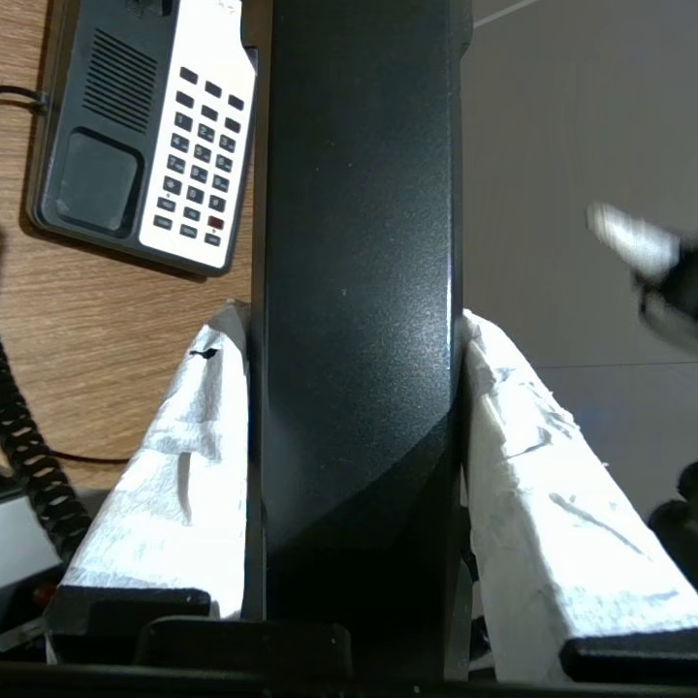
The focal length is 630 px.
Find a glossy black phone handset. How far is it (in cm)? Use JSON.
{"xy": [359, 292], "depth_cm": 9.4}
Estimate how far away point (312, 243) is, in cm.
9.5
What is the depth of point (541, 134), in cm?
85.0
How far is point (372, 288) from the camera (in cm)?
9.4
